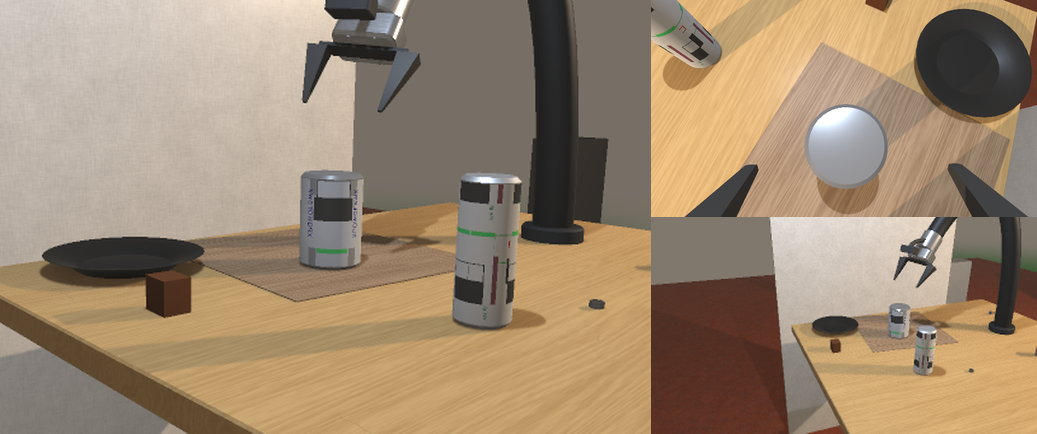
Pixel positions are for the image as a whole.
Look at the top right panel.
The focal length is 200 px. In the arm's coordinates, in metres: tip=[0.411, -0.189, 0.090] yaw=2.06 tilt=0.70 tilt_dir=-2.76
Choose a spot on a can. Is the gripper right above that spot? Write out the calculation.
Can: pixel (846, 146)
Spot straight below the gripper: (843, 162)
Gap right in the picture ≈ 0.002 m
Gap up in the picture ≈ 0.014 m
Picture right, in the arm's axes = (cos(yaw), sin(yaw)) = (cos(2.06), sin(2.06)) = (-0.470, 0.883)
Picture up, in the arm's axes = (-sin(yaw), cos(yaw)) = (-0.883, -0.470)
Move = gap right × picture right + gap up × picture up = 0.002 × (-0.470, 0.883) + 0.014 × (-0.883, -0.470) = (-0.013, -0.005) m
New position = tip + move = (0.411, -0.189) + (-0.013, -0.005) = (0.398, -0.194) m
Length of the move = √((-0.013)² + (-0.005)²) = 0.014 m
Lined up (within 0.02 m)? 0.014 < 0.02, so yes
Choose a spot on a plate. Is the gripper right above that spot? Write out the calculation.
Plate: pixel (973, 63)
Spot straight below the gripper: (843, 162)
Gap right in the picture ≈ 0.211 m
Gap up in the picture ≈ 0.147 m
Picture right, in the arm's axes = (cos(yaw), sin(yaw)) = (cos(2.06), sin(2.06)) = (-0.470, 0.883)
Picture up, in the arm's axes = (-sin(yaw), cos(yaw)) = (-0.883, -0.470)
Move = gap right × picture right + gap up × picture up = 0.211 × (-0.470, 0.883) + 0.147 × (-0.883, -0.470) = (-0.229, 0.117) m
New position = tip + move = (0.411, -0.189) + (-0.229, 0.117) = (0.182, -0.072) m
Length of the move = √((-0.229)² + 0.117²) = 0.257 m
Lined up (within 0.02 m)? 0.257 ≥ 0.02, so no
